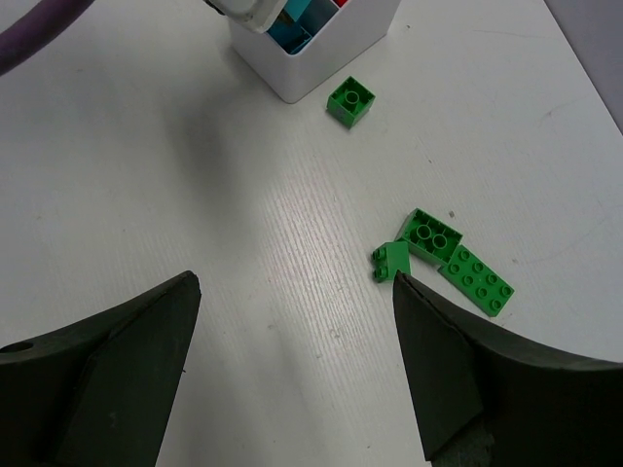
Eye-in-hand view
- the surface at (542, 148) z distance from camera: 38.6 cm.
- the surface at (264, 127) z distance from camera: 36.2 cm.
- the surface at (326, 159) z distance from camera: 36.2 cm.
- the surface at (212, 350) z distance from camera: 31.6 cm.
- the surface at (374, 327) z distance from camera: 33.3 cm.
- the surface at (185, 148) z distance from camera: 35.0 cm.
